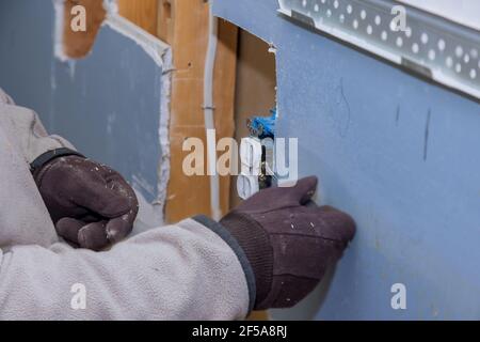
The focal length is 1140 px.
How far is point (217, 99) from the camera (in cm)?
167.6
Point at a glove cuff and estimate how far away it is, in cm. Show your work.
Pixel: (253, 250)
Edge pixels: (238, 212), (262, 308)
Apparent size = sqrt((262 - 238)**2 + (308 - 212)**2) = 99 px
Actual size ~ 10.0 cm
Distance = focal length * actual size / apparent size = 1140 * 10.0 / 99 = 115.2 cm
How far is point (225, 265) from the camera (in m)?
1.115
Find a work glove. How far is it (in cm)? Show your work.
Pixel: (288, 241)
Edge pixels: (272, 307), (303, 179)
Apparent size = sqrt((303 - 272)**2 + (307 - 179)**2) = 132 px
Actual size ~ 13.6 cm
Distance = focal length * actual size / apparent size = 1140 * 13.6 / 132 = 117.5 cm
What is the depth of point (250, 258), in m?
1.137
